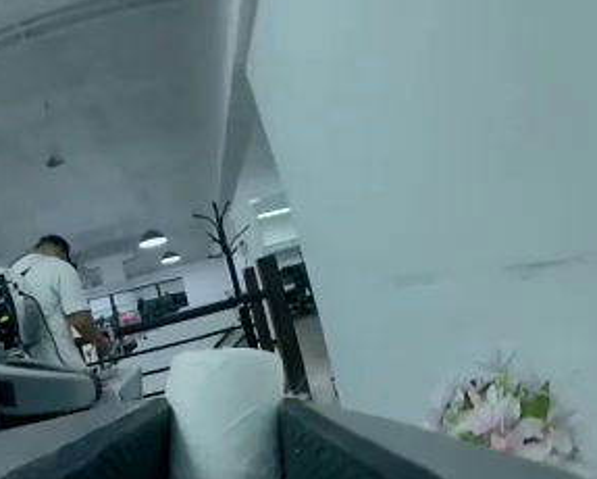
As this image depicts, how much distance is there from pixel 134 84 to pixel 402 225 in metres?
3.569

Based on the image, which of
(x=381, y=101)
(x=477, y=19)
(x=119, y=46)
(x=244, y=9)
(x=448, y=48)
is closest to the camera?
(x=477, y=19)

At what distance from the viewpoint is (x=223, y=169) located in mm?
2831

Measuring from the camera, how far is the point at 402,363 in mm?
827

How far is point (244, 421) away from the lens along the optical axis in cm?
9.7

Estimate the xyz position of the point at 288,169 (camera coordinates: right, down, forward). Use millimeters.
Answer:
(-39, -299, 1334)

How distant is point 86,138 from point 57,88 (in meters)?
1.150

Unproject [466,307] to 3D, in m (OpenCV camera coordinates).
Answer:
(0.320, 0.124, 0.573)

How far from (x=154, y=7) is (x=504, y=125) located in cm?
271.7

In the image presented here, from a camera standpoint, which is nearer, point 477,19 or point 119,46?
point 477,19

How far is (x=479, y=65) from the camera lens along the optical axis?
41.8cm

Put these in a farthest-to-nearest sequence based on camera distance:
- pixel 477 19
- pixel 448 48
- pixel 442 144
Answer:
pixel 442 144, pixel 448 48, pixel 477 19

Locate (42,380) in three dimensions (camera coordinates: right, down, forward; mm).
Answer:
(-177, 103, 163)

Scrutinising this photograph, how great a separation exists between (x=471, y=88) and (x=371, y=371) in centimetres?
87.4

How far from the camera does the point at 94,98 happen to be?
2955 millimetres

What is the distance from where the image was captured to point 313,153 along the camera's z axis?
105.6cm

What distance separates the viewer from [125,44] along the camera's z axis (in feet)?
8.027

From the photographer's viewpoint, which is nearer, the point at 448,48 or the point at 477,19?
the point at 477,19

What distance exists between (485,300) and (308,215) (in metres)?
0.802

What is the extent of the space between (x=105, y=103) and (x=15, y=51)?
1.304 metres

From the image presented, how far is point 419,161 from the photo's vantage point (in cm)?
61.0

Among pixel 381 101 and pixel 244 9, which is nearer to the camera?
pixel 381 101

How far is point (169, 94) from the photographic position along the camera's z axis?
3.501 meters
